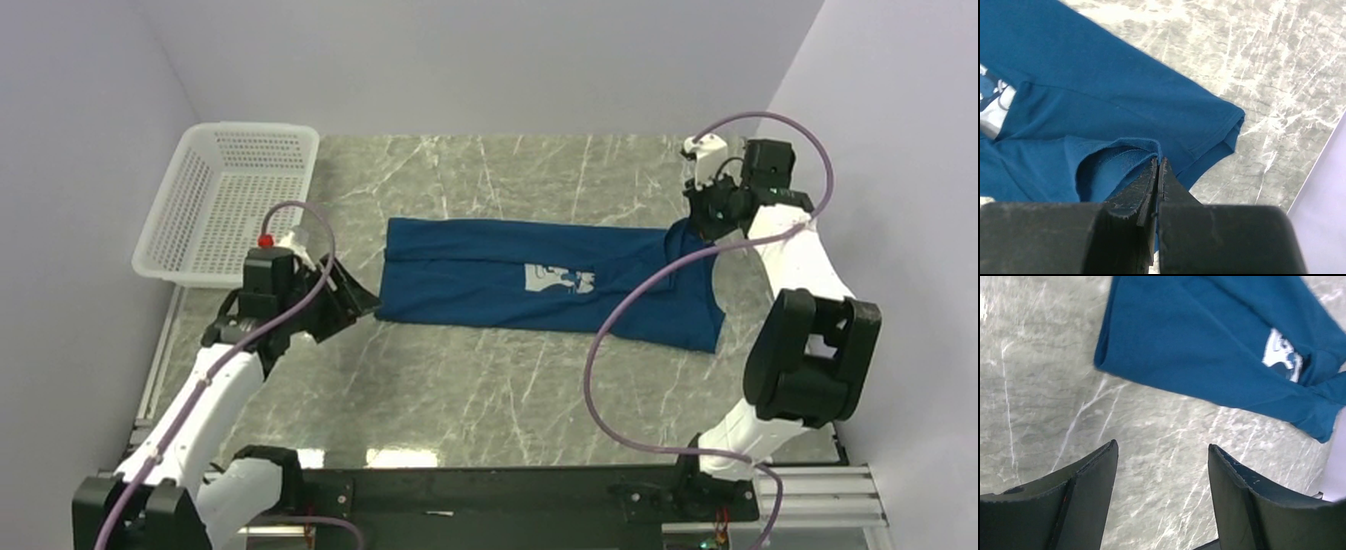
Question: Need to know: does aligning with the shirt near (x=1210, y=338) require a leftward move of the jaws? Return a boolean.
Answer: False

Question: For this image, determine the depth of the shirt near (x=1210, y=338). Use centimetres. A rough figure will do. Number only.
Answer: 29

